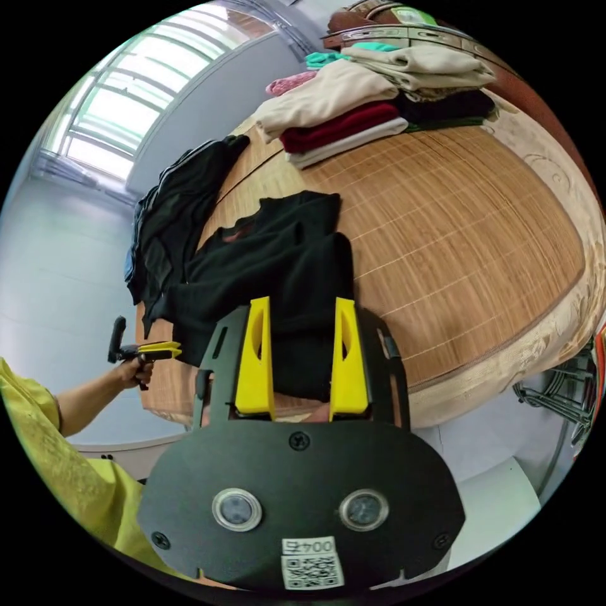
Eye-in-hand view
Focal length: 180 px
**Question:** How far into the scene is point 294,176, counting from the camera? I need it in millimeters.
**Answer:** 385 mm

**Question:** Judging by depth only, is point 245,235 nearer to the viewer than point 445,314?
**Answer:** No

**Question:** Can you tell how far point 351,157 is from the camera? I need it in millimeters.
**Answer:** 312 mm

